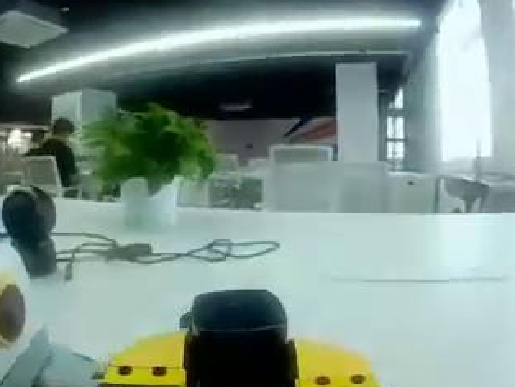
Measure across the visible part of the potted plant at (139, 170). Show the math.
Real size ≈ 30.0 cm
Endpoints: (102, 185), (210, 144)
Size in pixels = √((210 − 102)² + (185 − 144)²) = 116 px
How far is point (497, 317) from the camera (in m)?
0.308
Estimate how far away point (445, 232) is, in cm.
78.7
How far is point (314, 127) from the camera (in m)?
5.344
